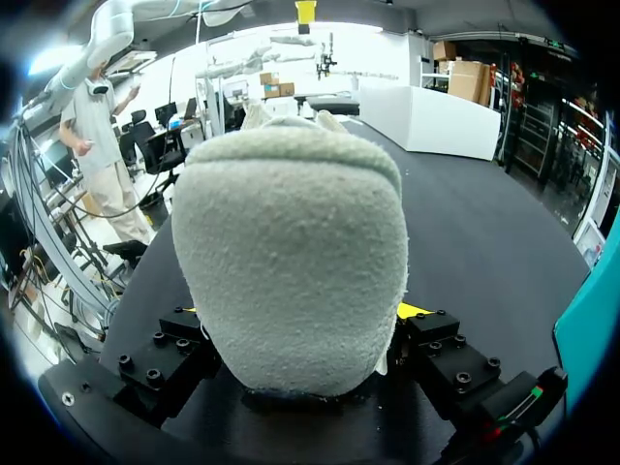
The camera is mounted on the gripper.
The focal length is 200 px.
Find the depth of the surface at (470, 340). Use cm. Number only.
9.3
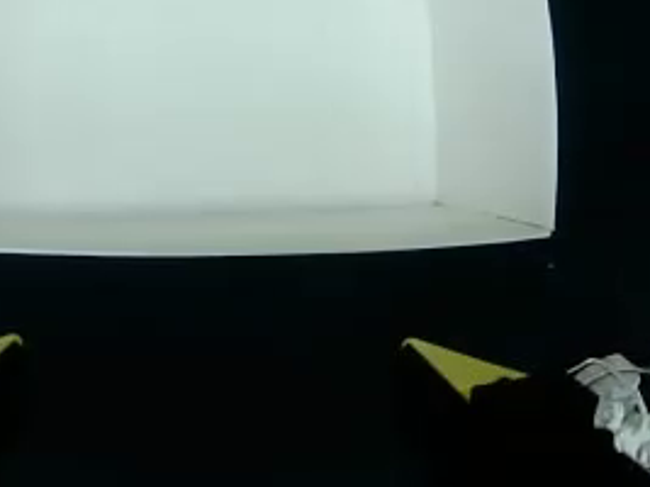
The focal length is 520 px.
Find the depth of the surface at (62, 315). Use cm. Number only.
33.5
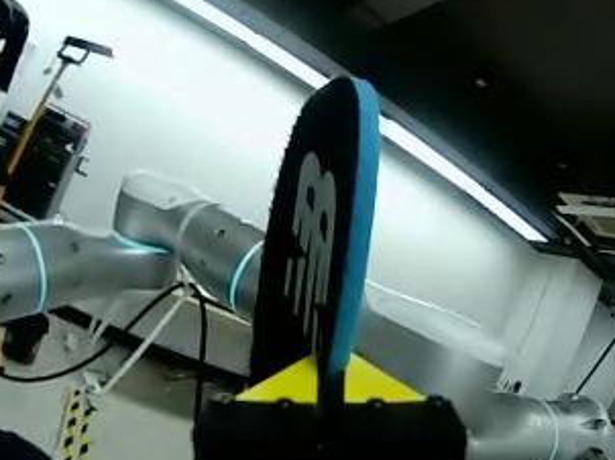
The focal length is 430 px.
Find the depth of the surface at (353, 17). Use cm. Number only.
289.1
